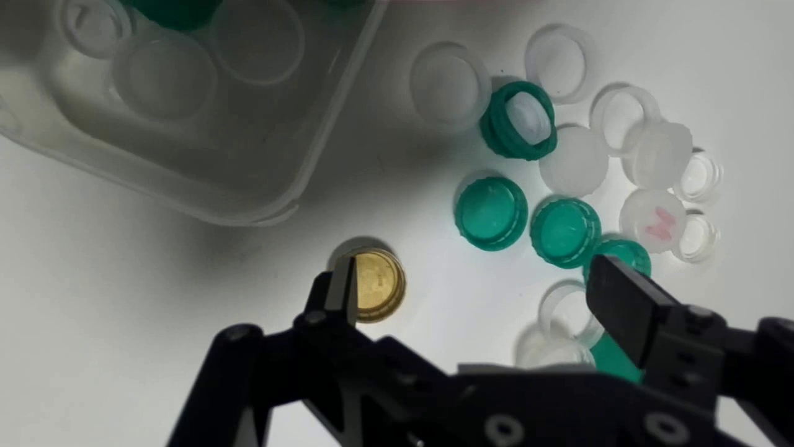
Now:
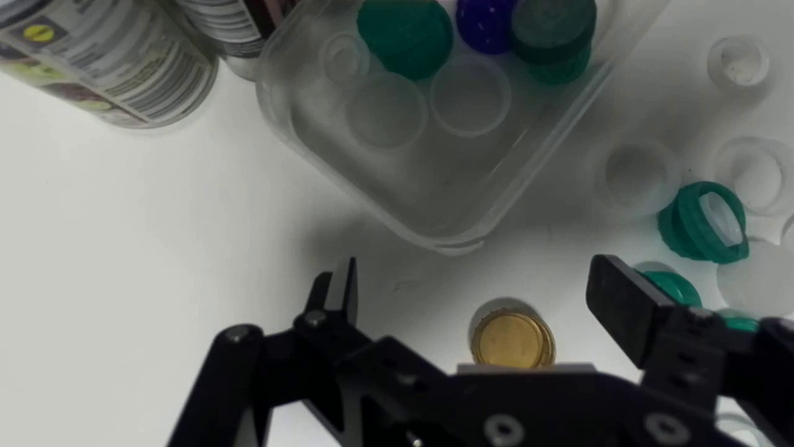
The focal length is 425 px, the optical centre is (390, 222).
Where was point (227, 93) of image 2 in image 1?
out of view
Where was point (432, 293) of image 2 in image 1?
[279, 254]
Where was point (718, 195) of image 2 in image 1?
[527, 93]
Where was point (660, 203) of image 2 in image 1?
[479, 111]
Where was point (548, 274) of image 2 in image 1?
[387, 206]
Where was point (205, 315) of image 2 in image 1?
[36, 343]
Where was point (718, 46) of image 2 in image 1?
out of view
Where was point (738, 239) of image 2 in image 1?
[547, 134]
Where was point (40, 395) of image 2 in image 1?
out of view
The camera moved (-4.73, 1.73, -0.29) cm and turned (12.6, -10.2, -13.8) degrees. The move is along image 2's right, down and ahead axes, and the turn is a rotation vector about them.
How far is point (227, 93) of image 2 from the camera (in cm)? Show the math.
Match in image 1: out of view, so can't triangulate
Estimated depth ≈ 21.6 cm
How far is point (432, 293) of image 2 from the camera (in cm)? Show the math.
Match in image 1: (279, 254)
Lens distortion: small
Corrected for the turn = (279, 254) rotated by (-12.6, 10.2, 13.8) degrees = (338, 329)
Shift in x = 338 - 432 = -94 px
Pixels from centre = 338 - 390 = -52 px
Depth = (focal length · move right - pixels from centre · move ahead) / shift = (425 · (-4.73) - (-52) · (-0.29)) / (-94) = (-2010.25 - 15.08) / (-94) = -2025.33 / (-94) = 21.5 cm
